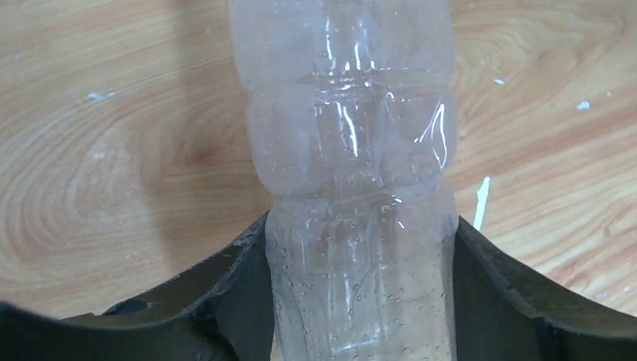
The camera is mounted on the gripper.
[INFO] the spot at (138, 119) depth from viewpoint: 146 mm.
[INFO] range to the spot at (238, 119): 153 mm.
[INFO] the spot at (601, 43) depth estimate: 184 mm.
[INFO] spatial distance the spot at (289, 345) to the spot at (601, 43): 181 mm.
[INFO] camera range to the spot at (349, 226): 121 mm.
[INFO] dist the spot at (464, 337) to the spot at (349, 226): 42 mm.
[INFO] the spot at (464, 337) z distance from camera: 114 mm.
